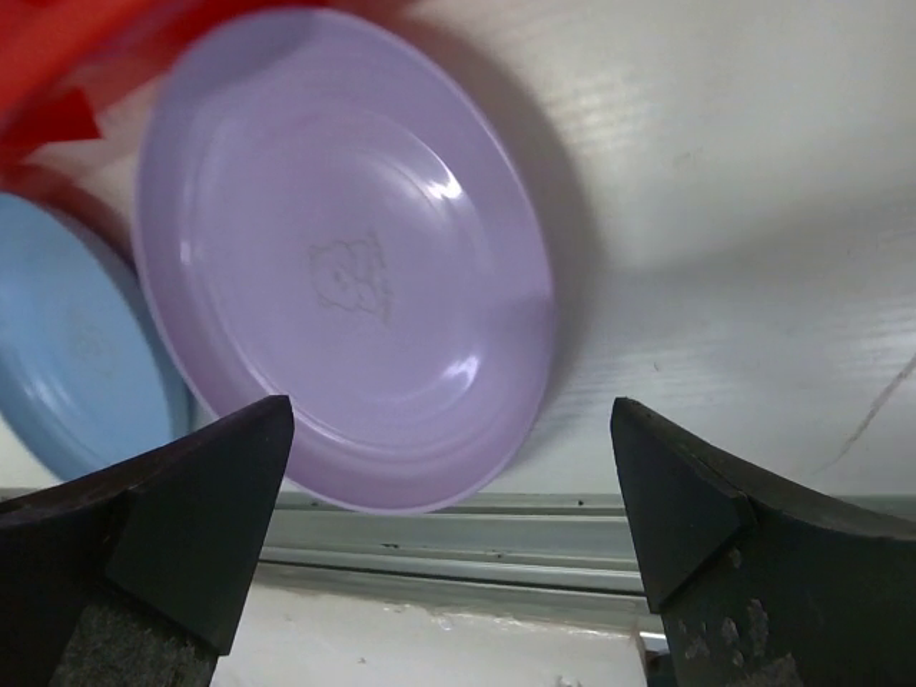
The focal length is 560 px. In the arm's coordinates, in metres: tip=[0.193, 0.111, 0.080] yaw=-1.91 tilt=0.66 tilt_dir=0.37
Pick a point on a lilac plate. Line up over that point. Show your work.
Lilac plate: at (341, 256)
Spot straight below the gripper: (539, 329)
Gap right in the image ≈ -0.090 m
Gap up in the image ≈ 0.017 m
Image right, in the arm's axes = (cos(yaw), sin(yaw)) = (cos(-1.91), sin(-1.91)) = (-0.333, -0.943)
Image up, in the arm's axes = (-sin(yaw), cos(yaw)) = (0.943, -0.333)
Move = gap right × image right + gap up × image up = -0.090 × (-0.333, -0.943) + 0.017 × (0.943, -0.333) = (0.046, 0.079) m
Goal = tip + move = (0.193, 0.111) + (0.046, 0.079) = (0.239, 0.190) m
Length of the move = √(0.046² + 0.079²) = 0.091 m
Lined up already (within 0.02 m)? 0.091 ≥ 0.02, so no
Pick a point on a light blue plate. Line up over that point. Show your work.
Light blue plate: at (93, 394)
Spot straight below the gripper: (539, 329)
Gap right in the image ≈ -0.302 m
Gap up in the image ≈ -0.096 m
Image right, in the arm's axes = (cos(yaw), sin(yaw)) = (cos(-1.91), sin(-1.91)) = (-0.333, -0.943)
Image up, in the arm's axes = (-sin(yaw), cos(yaw)) = (0.943, -0.333)
Move = gap right × image right + gap up × image up = -0.302 × (-0.333, -0.943) + (-0.096) × (0.943, -0.333) = (0.010, 0.317) m
Goal = tip + move = (0.193, 0.111) + (0.010, 0.317) = (0.203, 0.428) m
Length of the move = √(0.010² + 0.317²) = 0.317 m
Lined up already (within 0.02 m)? 0.317 ≥ 0.02, so no
